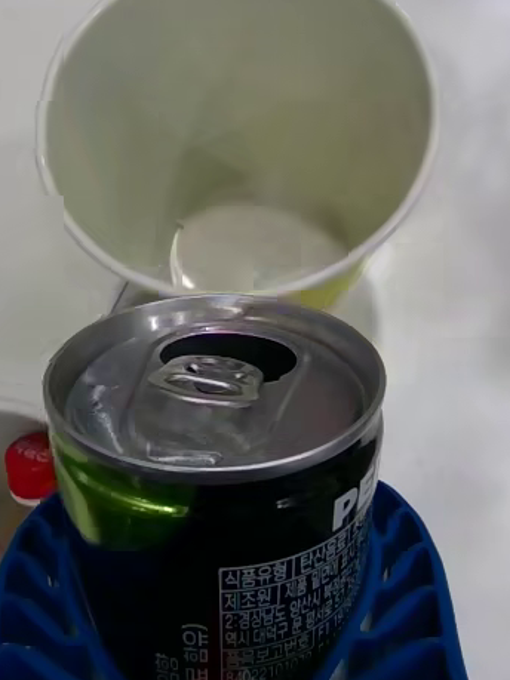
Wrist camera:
Quick one: depth of the green bin at [237, 128]? In m, please.

0.445

Give me the depth of pixel [481, 0]. In m, please.

0.542

Identify the one closer to the camera: pixel [28, 168] or pixel [476, 504].

pixel [476, 504]

